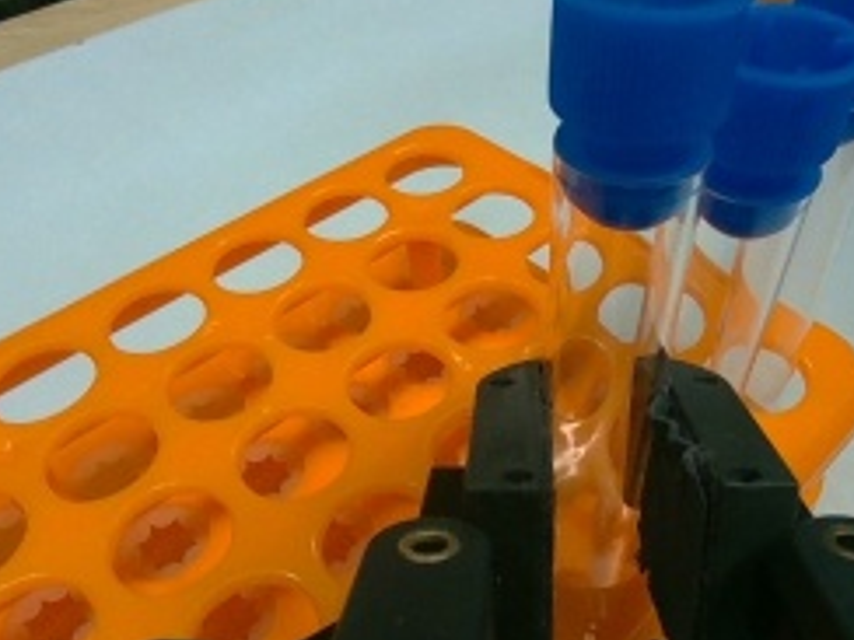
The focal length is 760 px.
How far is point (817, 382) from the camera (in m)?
0.14
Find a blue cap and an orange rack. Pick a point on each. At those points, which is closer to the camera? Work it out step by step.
Blue cap: pixel (645, 36), depth ≈ 4.8 cm
Orange rack: pixel (124, 487), depth ≈ 12.5 cm
Depths: 4.8 < 12.5
Answer: blue cap
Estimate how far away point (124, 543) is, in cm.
11.6
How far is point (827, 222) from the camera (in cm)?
11.1
